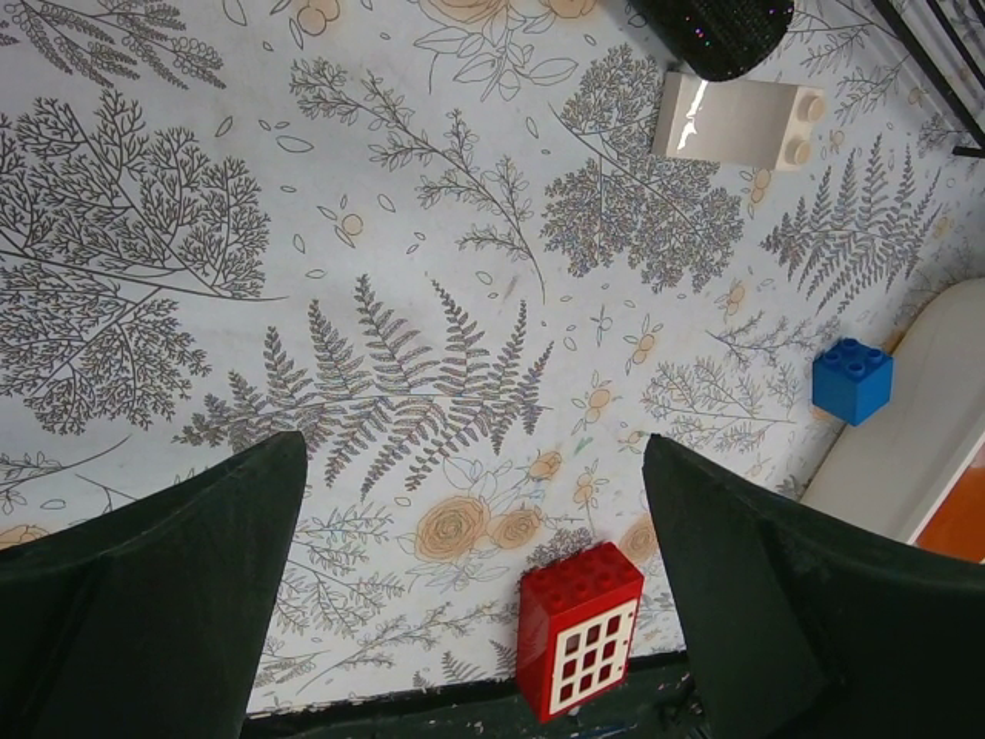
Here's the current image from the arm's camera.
fingertips → the red block at 579,601:
21.3 centimetres.
claw tip to the blue block at 853,373 distance:
31.1 centimetres.
